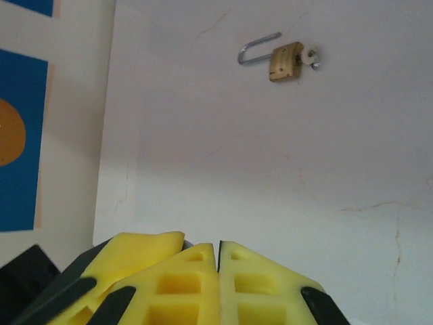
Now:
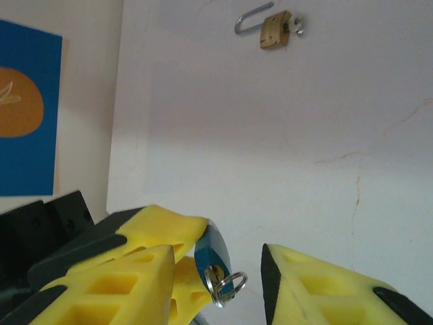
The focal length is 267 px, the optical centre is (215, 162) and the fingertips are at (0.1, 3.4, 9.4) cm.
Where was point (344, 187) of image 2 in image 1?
[378, 241]
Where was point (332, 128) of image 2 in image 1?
[360, 172]
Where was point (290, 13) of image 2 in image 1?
[302, 45]
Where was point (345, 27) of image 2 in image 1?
[371, 61]
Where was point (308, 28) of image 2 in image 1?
[324, 61]
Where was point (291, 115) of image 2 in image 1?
[307, 154]
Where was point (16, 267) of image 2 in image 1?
out of view
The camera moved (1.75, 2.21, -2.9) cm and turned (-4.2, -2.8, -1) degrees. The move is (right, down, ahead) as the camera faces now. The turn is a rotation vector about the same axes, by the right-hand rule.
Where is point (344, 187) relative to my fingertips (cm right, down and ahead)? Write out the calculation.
Same point in image 1: (378, 241)
Lens distortion: small
Without the rotation = (378, 241) rotated by (4.2, 2.8, 1) degrees = (392, 225)
Parallax in x = 392 - 344 = 48 px
Pixels from centre = 392 - 215 = 177 px
Depth = (focal length · move right - pixels from centre · move ahead) / parallax = (267 · 1.75 - 177 · (-2.9)) / 48 = (467.25 - (-513.3)) / 48 = 980.55 / 48 = 20.4 cm
Right of the camera = (x - centre x) · depth / focal length = (344 - 215) · 20.4 / 267 = 9.9 cm
Down from the camera = (y - centre y) · depth / focal length = (187 - 162) · 20.4 / 267 = 1.9 cm
Offset = (right, down, depth) - fingertips = (9.9, 1.9, 20.4) - (0.1, 3.4, 9.4) = (9.8, -1.5, 11.0) cm
Would the fingertips close on that exact spot? no
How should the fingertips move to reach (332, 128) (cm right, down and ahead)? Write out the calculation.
Same point in image 1: (360, 172)
Lens distortion: small
Without the rotation = (360, 172) rotated by (4.2, 2.8, 1) degrees = (377, 155)
Parallax in x = 377 - 332 = 45 px
Pixels from centre = 377 - 215 = 162 px
Depth = (focal length · move right - pixels from centre · move ahead) / parallax = (267 · 1.75 - 162 · (-2.9)) / 45 = (467.25 - (-469.8)) / 45 = 937.05 / 45 = 20.8 cm
Right of the camera = (x - centre x) · depth / focal length = (332 - 215) · 20.8 / 267 = 9.1 cm
Down from the camera = (y - centre y) · depth / focal length = (128 - 162) · 20.8 / 267 = -2.6 cm
Offset = (right, down, depth) - fingertips = (9.1, -2.6, 20.8) - (0.1, 3.4, 9.4) = (9.0, -6.0, 11.4) cm
Would the fingertips close on that exact spot? no
